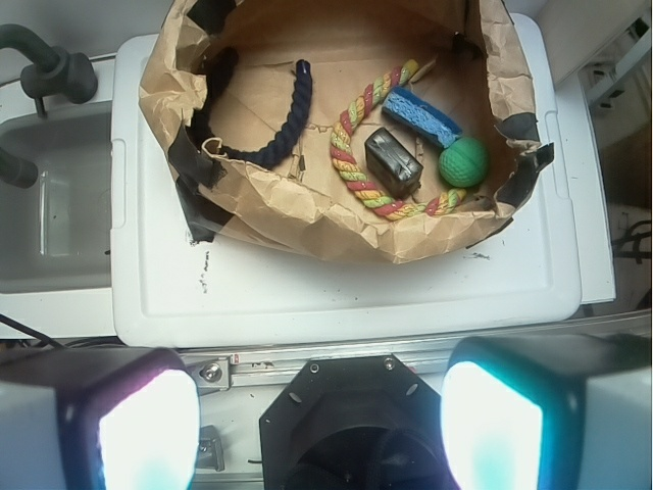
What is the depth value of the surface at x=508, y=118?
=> Around 19.6 cm
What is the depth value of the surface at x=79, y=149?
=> Around 30.7 cm
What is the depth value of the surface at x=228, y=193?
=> Around 19.9 cm
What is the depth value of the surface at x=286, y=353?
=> Around 28.2 cm
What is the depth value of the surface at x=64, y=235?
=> Around 30.2 cm
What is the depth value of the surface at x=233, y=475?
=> Around 27.3 cm
